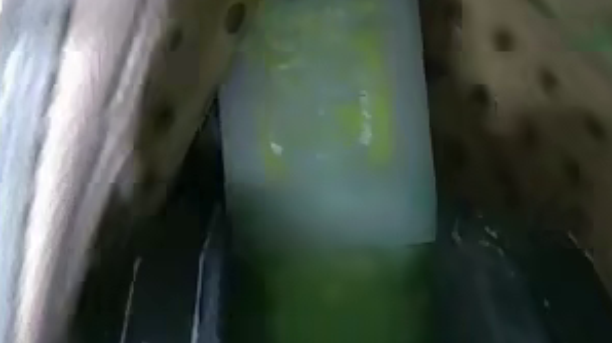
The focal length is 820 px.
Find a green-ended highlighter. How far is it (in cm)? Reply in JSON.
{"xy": [321, 99], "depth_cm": 8.5}
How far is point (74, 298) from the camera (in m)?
0.065
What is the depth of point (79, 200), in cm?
6.3
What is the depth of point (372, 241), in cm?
8.3
